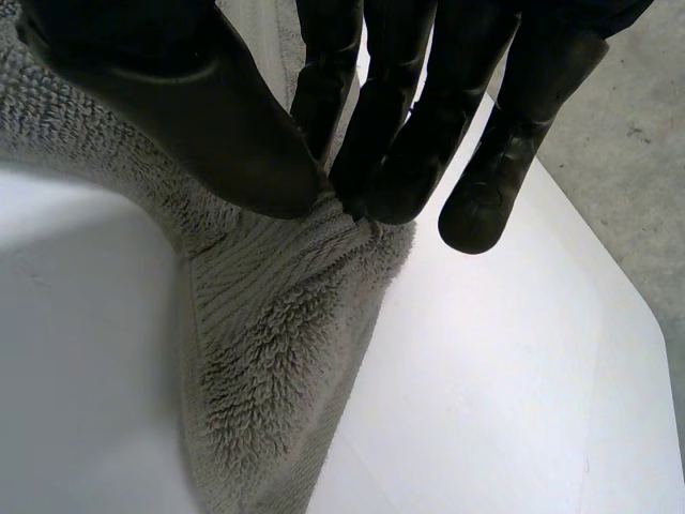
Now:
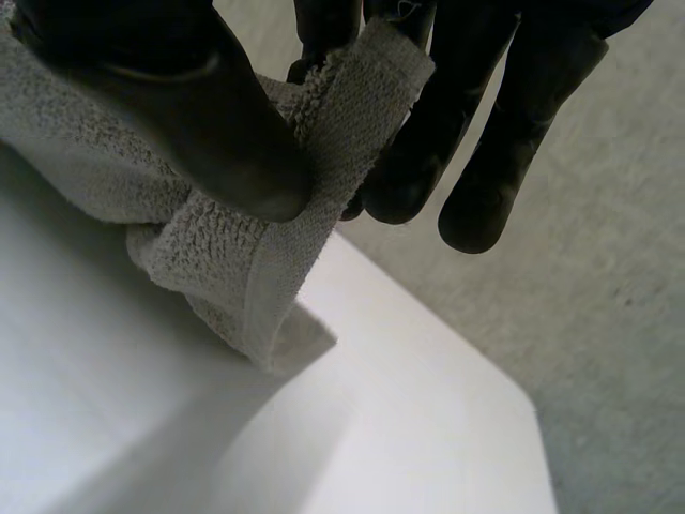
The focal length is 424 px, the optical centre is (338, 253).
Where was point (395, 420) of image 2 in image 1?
[529, 310]
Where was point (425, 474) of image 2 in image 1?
[556, 383]
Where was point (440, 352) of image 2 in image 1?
[576, 247]
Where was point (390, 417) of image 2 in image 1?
[524, 305]
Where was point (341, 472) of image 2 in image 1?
[468, 357]
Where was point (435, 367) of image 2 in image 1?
[570, 262]
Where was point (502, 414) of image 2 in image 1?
[633, 335]
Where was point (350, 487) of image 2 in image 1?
[476, 377]
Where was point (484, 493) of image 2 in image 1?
[612, 419]
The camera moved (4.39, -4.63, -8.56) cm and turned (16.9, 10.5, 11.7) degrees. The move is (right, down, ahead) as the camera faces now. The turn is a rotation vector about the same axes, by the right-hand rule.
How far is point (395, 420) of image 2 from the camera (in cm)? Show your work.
In image 1: (529, 310)
Lens distortion: small
Corrected for the turn = (529, 310) rotated by (-16.9, -10.5, -11.7) degrees = (472, 403)
Parallax in x = 472 - 395 = 77 px
Pixels from centre = 472 - 338 = 134 px
Depth = (focal length * move right - pixels from centre * move ahead) / parallax = (424 * 4.39 - 134 * (-8.56)) / 77 = (1861.36 - (-1147.04)) / 77 = 3008.4 / 77 = 39.1 cm
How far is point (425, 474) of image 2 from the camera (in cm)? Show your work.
In image 1: (556, 383)
Lens distortion: small
Corrected for the turn = (556, 383) rotated by (-16.9, -10.5, -11.7) degrees = (521, 474)
Parallax in x = 521 - 425 = 96 px
Pixels from centre = 521 - 338 = 183 px
Depth = (focal length * move right - pixels from centre * move ahead) / parallax = (424 * 4.39 - 183 * (-8.56)) / 96 = (1861.36 - (-1566.48)) / 96 = 3427.84 / 96 = 35.7 cm
